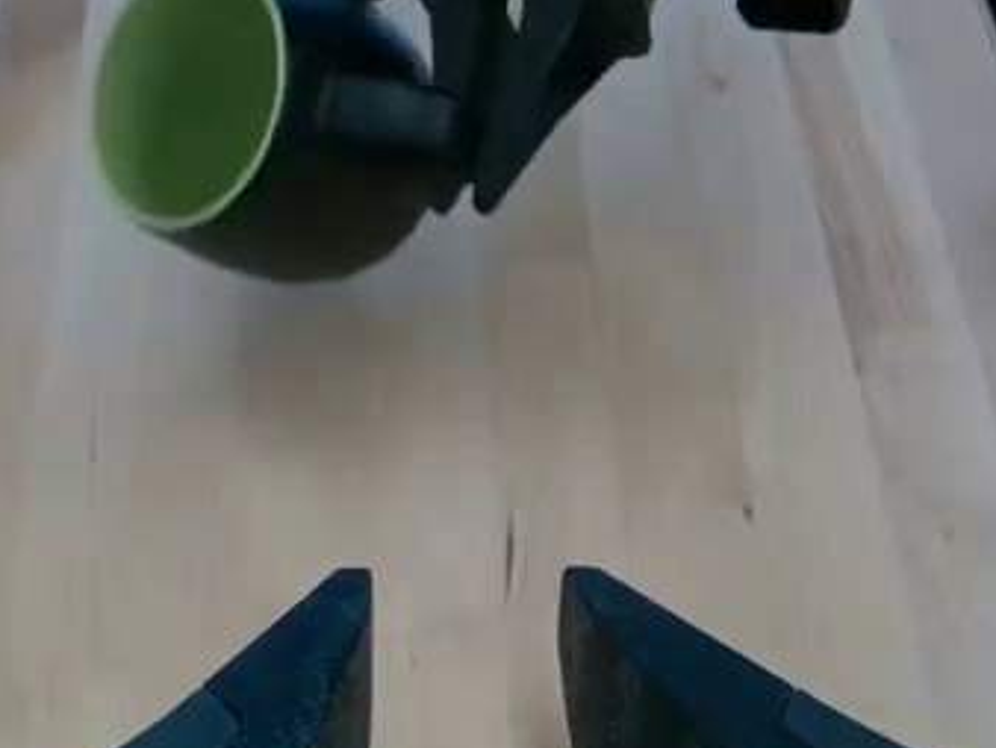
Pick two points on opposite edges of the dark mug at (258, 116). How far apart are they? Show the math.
Physical span ≈ 11.1 cm
Endpoints: (108, 41), (429, 202)
Span in the image = √((429 − 108)² + (202 − 41)²) = 359 px
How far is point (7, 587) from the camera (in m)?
0.36
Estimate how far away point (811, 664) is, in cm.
32.4
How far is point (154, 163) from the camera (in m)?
0.30
